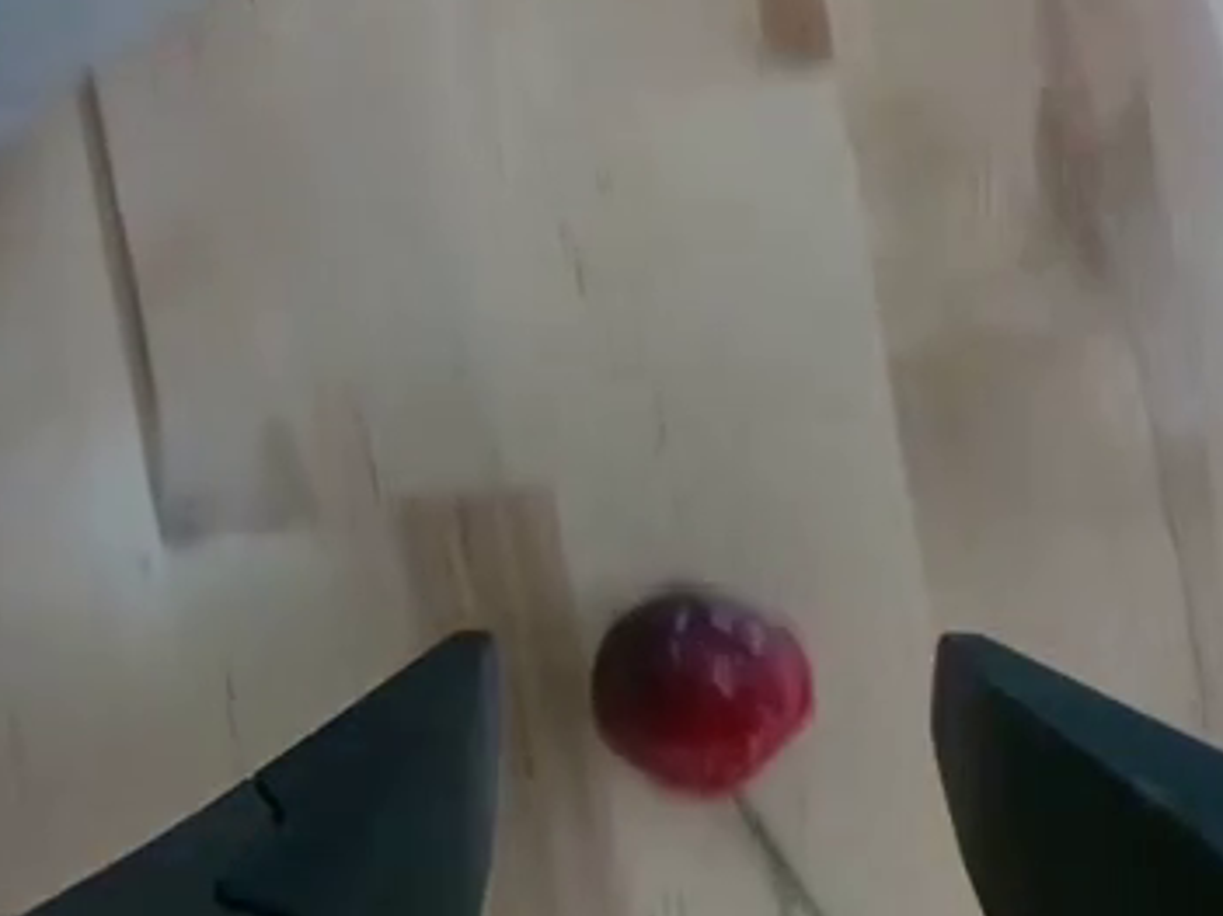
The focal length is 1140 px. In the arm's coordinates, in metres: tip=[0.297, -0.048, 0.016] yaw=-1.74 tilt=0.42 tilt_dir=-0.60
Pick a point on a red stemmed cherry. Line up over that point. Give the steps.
Red stemmed cherry: pixel (702, 701)
Going straight down, the gripper lands at: (702, 659)
Error right in the picture ≈ 0.000 m
Error up in the picture ≈ -0.004 m
Picture right, in the arm's axes = (cos(yaw), sin(yaw)) = (cos(-1.74), sin(-1.74)) = (-0.168, -0.986)
Picture up, in the arm's axes = (-sin(yaw), cos(yaw)) = (0.986, -0.168)
Move = error right * picture right + error up * picture up = 0.000 * (-0.168, -0.986) + (-0.004) * (0.986, -0.168) = (-0.004, 0.001) m
New position = tip + move = (0.297, -0.048) + (-0.004, 0.001) = (0.293, -0.047) m
Length of the move = sqrt((-0.004)^2 + 0.001^2) = 0.004 m
Lined up to begin with (within 0.02 m)? 0.004 < 0.02, so yes
